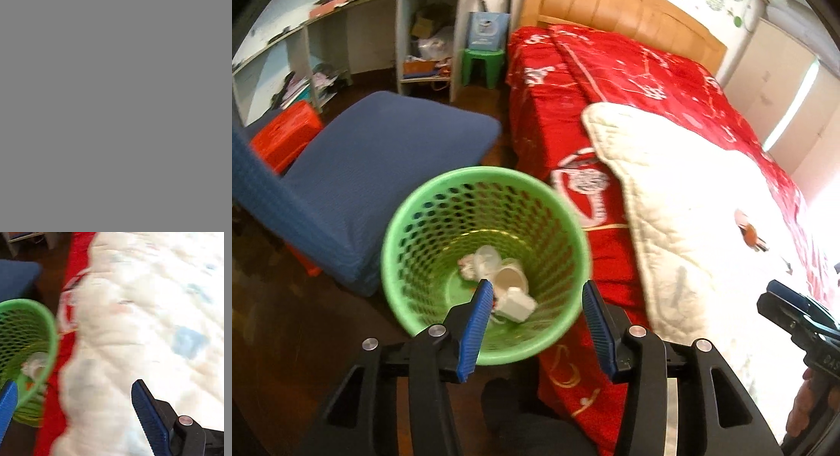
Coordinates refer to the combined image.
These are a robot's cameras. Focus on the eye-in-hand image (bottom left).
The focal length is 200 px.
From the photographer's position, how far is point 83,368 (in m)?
0.223

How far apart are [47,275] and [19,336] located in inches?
33.46

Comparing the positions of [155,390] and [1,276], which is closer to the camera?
[155,390]

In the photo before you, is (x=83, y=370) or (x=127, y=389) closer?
(x=127, y=389)

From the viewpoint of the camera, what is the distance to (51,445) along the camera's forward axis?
225mm

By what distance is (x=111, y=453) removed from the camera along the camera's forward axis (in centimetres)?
16.4

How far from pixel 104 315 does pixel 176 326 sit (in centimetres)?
9.5

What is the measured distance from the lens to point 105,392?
0.644 ft

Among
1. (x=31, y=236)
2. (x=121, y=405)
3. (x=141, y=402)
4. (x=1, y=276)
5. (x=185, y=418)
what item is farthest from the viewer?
(x=31, y=236)

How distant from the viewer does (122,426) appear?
0.573ft

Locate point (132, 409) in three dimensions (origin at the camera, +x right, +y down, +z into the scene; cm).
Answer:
(2.2, 6.4, 18.3)

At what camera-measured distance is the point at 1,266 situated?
21.51 inches

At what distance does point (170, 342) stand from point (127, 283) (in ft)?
0.374

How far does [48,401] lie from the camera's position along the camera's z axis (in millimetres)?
280

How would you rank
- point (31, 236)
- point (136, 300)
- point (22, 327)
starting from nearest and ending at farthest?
point (136, 300)
point (22, 327)
point (31, 236)

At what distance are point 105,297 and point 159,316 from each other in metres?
0.079

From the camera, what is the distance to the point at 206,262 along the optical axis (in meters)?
0.318

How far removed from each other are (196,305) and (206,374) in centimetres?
10.2

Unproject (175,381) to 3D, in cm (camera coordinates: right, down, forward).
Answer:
(6.8, 3.9, 19.6)

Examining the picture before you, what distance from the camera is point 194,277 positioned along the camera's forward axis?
292 mm

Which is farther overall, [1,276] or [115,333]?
[1,276]

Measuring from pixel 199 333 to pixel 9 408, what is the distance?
222mm

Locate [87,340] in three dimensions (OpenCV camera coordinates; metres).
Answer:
(-0.032, -0.005, 0.253)
